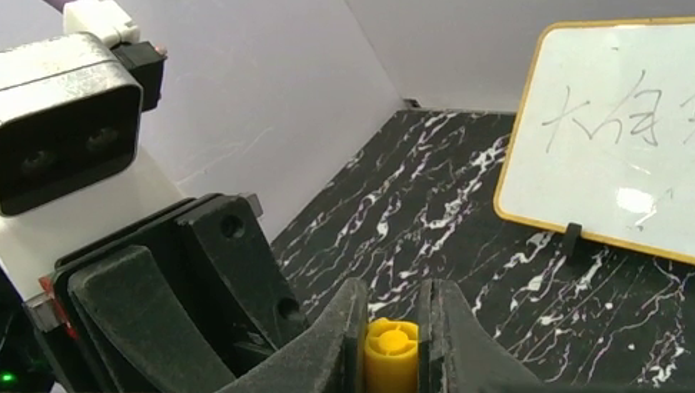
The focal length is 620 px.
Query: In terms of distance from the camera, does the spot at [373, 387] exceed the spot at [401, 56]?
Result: Nope.
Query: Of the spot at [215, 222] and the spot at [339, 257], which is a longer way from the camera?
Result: The spot at [339, 257].
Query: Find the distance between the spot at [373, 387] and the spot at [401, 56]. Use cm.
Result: 86.7 cm.
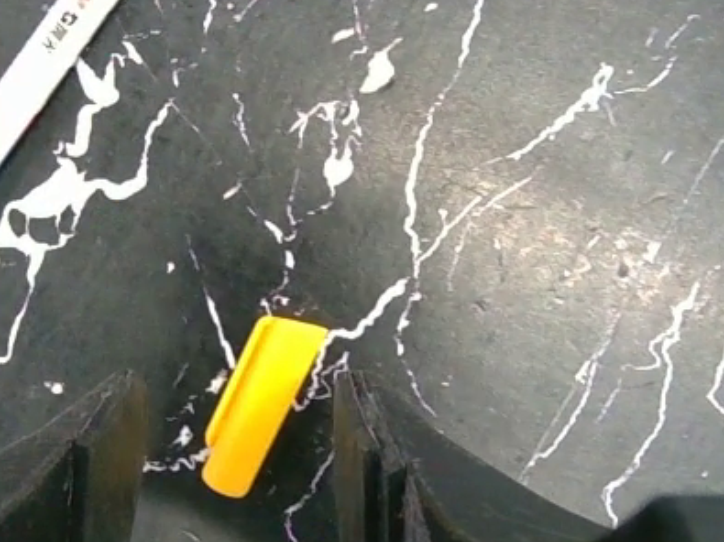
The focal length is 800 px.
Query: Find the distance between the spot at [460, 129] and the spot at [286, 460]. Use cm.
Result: 8.2 cm.
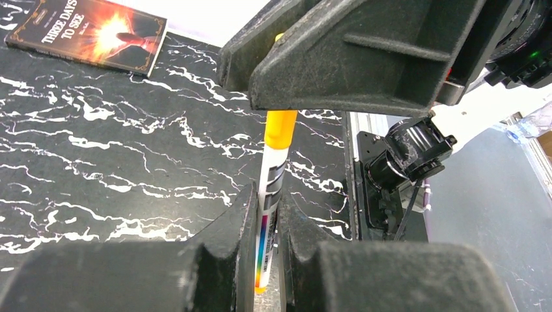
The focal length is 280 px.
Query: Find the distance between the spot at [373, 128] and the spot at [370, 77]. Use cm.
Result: 51.9 cm.
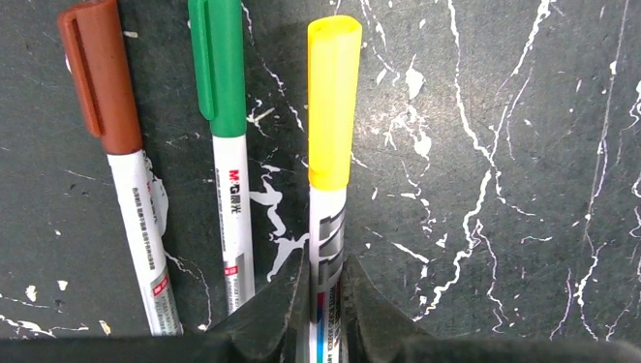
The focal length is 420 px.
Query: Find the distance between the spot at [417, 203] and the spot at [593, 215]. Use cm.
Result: 7.5 cm.
